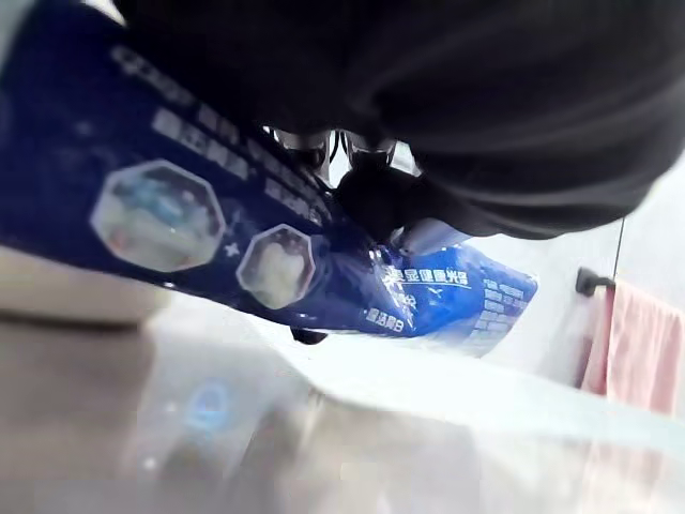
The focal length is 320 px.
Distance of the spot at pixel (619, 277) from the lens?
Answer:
745 millimeters.
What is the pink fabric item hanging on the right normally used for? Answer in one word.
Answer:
Drying
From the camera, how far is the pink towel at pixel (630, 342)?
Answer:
677 millimeters.
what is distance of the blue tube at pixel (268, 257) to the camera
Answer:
69 millimeters.
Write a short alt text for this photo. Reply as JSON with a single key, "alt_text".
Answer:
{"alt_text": "Close-up of a blue tube with white printing beneath a dark gripper, with a pink towel hanging in the background"}
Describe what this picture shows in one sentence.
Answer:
A shiny blue tube with white lettering and two octagonal pictures lies across the view below a large dark shape, with a pale glossy surface underneath and a pink towel hanging at the right.
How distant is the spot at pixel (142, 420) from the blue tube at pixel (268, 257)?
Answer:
74 millimeters.
